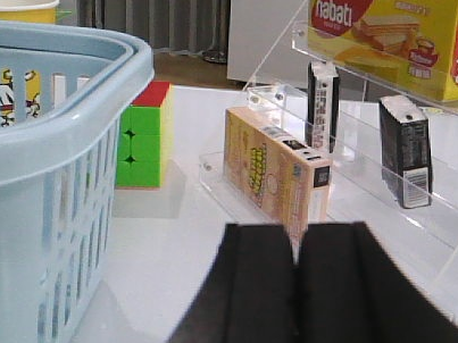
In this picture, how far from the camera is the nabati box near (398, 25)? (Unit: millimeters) Around 478 millimeters
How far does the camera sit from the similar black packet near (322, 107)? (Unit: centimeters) Around 49.8 centimeters
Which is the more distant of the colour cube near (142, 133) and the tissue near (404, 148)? The colour cube
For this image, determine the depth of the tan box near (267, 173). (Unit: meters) Around 0.513 meters
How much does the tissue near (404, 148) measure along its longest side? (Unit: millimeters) Around 85 millimeters
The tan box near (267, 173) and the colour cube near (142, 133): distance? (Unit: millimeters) Around 136 millimeters
